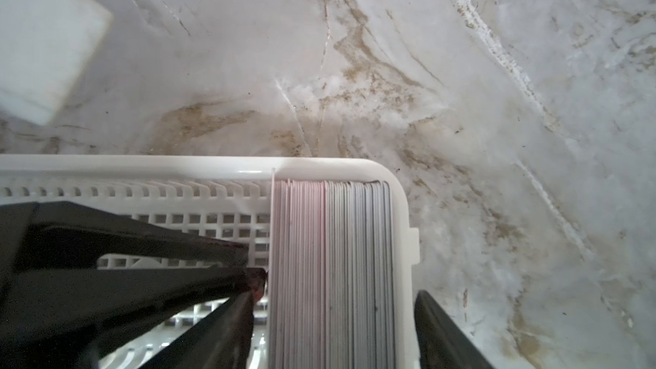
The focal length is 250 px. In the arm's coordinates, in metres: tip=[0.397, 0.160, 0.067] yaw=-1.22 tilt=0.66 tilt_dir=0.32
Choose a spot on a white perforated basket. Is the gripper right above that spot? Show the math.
White perforated basket: at (205, 196)
Where the gripper would land: (336, 306)
Offset right in the picture ≈ -0.074 m
Offset up in the picture ≈ 0.042 m
Picture right, in the arm's axes = (cos(yaw), sin(yaw)) = (cos(-1.22), sin(-1.22)) = (0.344, -0.939)
Picture up, in the arm's axes = (-sin(yaw), cos(yaw)) = (0.939, 0.344)
Move = offset right * picture right + offset up * picture up = -0.074 * (0.344, -0.939) + 0.042 * (0.939, 0.344) = (0.014, 0.084) m
Target = tip + move = (0.397, 0.160) + (0.014, 0.084) = (0.411, 0.244) m
Distance to move = sqrt(0.014^2 + 0.084^2) = 0.085 m
Lined up (within 0.02 m)? 0.085 >= 0.02, so no
